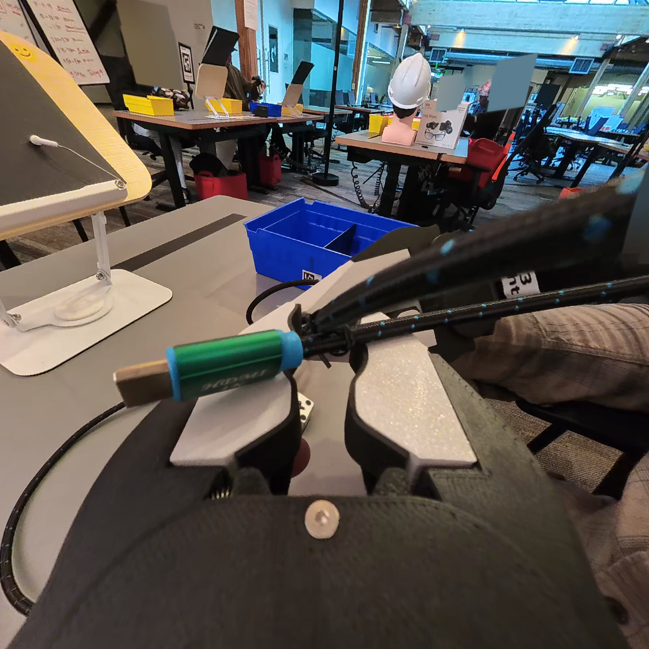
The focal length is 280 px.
closer to camera: the grey table @ 207,246 or the white stand @ 64,311?
Answer: The white stand is nearer.
Give me the depth of the surface at 130,362.
Answer: Maybe 373 mm.
Work out how far the surface at 332,622 is from the camera's viewpoint.
Answer: Estimated at 38 mm.
Measure how much further back the surface at 169,172 is relative to the blue bin @ 297,246.
Answer: Around 1878 mm, I think.
Please compute the straight-line distance between the grey table @ 207,246 and the white stand @ 64,311.
Answer: They're about 302 mm apart.
What's the distance from my viewpoint to the surface at 37,145?
Answer: It's 343 mm away.
Say the depth of the green HDMI plug @ 225,365.
Answer: It's about 70 mm away.
Who's farther from the camera here, the surface at 130,215 or the surface at 333,478?
Answer: The surface at 130,215 is the more distant one.
